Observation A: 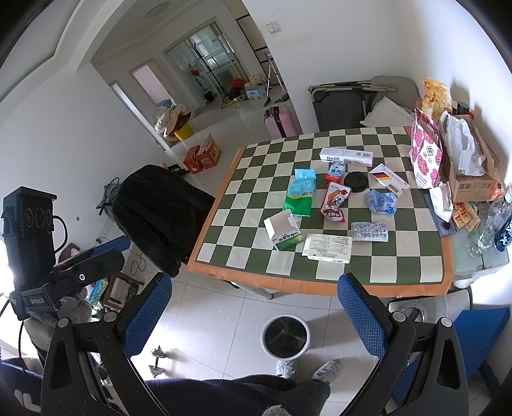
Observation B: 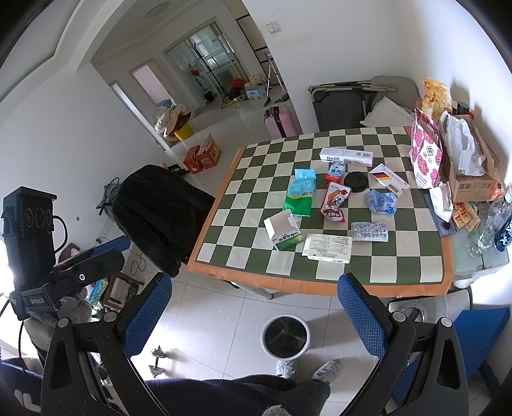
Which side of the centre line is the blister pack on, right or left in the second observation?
Right.
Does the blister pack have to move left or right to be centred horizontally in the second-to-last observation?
Left.
